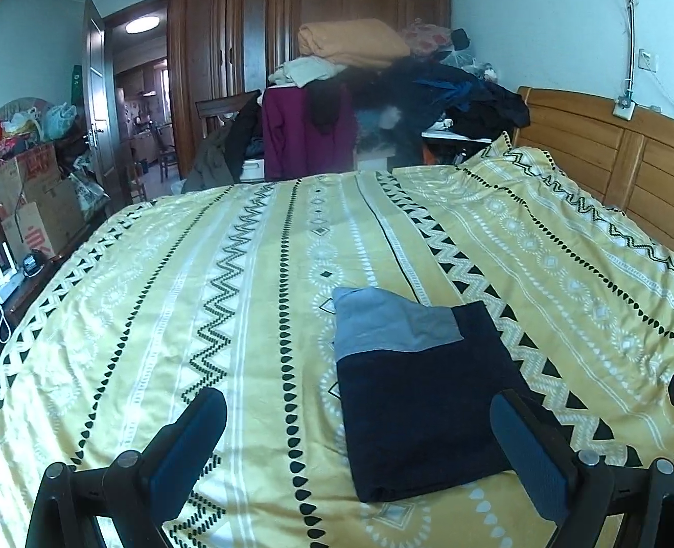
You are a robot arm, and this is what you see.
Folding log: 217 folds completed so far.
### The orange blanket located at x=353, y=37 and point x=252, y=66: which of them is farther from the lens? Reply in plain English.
Point x=252, y=66 is farther.

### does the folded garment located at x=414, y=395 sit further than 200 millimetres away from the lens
yes

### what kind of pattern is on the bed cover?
It has stripes made of zigzags, dots and round motifs.

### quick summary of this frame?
A gripper view of a bedroom, with folded dark fabric lying on a bed and piles of clothes and boxes around the room.

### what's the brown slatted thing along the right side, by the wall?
It's the wooden headboard of the bed.

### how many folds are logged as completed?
217 folds

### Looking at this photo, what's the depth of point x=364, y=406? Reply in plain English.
Its depth is about 371 millimetres.

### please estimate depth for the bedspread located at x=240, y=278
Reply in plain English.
679 millimetres.

